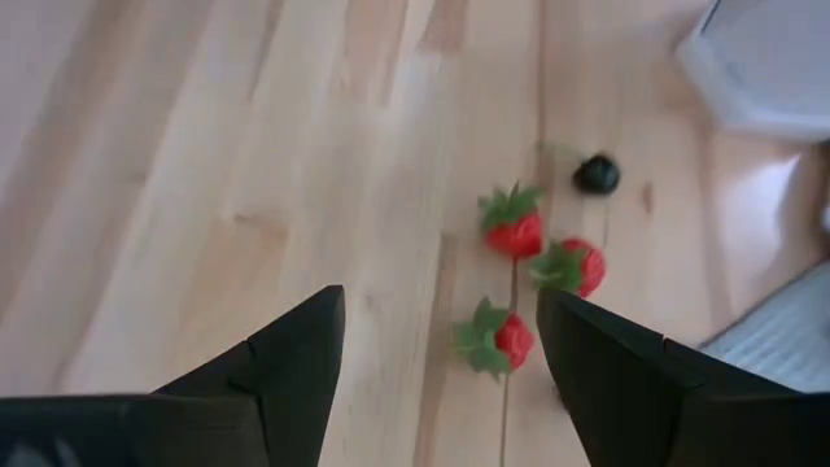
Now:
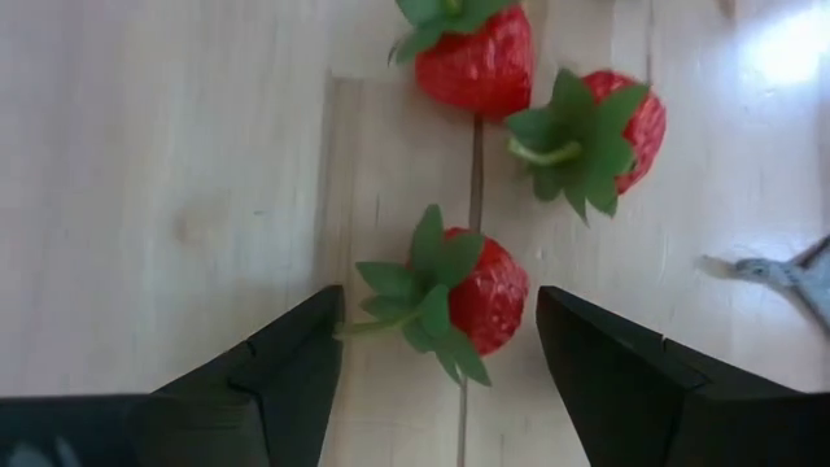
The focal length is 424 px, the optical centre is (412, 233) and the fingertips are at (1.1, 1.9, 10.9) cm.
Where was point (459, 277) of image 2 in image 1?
[499, 327]
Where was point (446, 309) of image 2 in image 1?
[493, 341]
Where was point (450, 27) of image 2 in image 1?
[503, 220]
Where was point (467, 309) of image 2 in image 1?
[503, 341]
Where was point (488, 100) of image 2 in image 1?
[519, 250]
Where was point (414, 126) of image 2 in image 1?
[484, 259]
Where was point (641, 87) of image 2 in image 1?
[591, 248]
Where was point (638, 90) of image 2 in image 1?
[588, 250]
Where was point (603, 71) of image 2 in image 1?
[573, 240]
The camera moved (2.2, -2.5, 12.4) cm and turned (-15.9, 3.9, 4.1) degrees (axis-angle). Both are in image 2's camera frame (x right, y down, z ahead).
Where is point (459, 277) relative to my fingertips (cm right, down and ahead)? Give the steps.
In image 1: (499, 327)
Lens distortion: small
Without the rotation = (499, 327) rotated by (15.9, -3.9, -4.1) degrees = (470, 202)
Parallax in y = 202 - 277 = -75 px
Pixels from centre = 202 - 233 = -31 px
Depth = (focal length * move down - pixels from centre * move ahead) / parallax = (424 * (-2.5) - (-31) * 12.4) / (-75) = (-1060 - (-384.4)) / (-75) = -675.6 / (-75) = 9.0 cm
Right of the camera = (x - centre x) * depth / focal length = (459 - 412) * 9.0 / 424 = 1.0 cm
Down from the camera = (y - centre y) * depth / focal length = (277 - 233) * 9.0 / 424 = 0.9 cm
Offset = (right, down, depth) - fingertips = (1.0, 0.9, 9.0) - (1.1, 1.9, 10.9) = (-0.1, -1.0, -1.9) cm
If I closed now, would that point be between the fingertips? maybe
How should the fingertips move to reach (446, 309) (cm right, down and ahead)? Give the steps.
In image 1: (493, 341)
Lens distortion: small
Without the rotation = (493, 341) rotated by (15.9, -3.9, -4.1) degrees = (464, 216)
Parallax in y = 216 - 309 = -93 px
Pixels from centre = 216 - 233 = -17 px
Depth = (focal length * move down - pixels from centre * move ahead) / parallax = (424 * (-2.5) - (-17) * 12.4) / (-93) = (-1060 - (-210.8)) / (-93) = -849.2 / (-93) = 9.1 cm
Right of the camera = (x - centre x) * depth / focal length = (446 - 412) * 9.1 / 424 = 0.7 cm
Down from the camera = (y - centre y) * depth / focal length = (309 - 233) * 9.1 / 424 = 1.6 cm
Offset = (right, down, depth) - fingertips = (0.7, 1.6, 9.1) - (1.1, 1.9, 10.9) = (-0.4, -0.3, -1.8) cm
If I closed now, would that point be between the fingertips? yes
